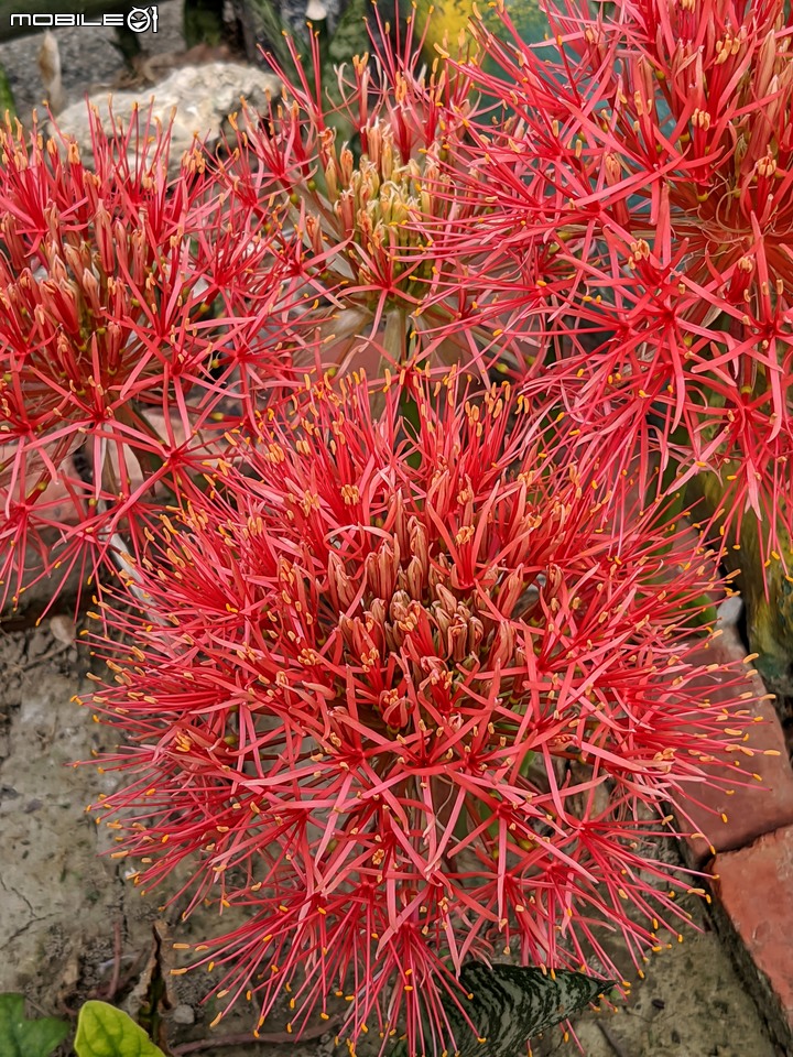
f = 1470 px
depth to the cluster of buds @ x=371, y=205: 47.4 cm
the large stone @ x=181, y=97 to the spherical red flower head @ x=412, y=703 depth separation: 24.4 cm
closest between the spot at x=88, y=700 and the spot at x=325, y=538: the spot at x=325, y=538
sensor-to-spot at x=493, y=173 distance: 43.8 cm
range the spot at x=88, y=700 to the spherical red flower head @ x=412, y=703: 20.2 cm
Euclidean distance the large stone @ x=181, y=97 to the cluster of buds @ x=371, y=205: 19.2 cm
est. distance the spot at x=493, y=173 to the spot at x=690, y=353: 9.0 cm
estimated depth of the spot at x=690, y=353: 39.1 cm
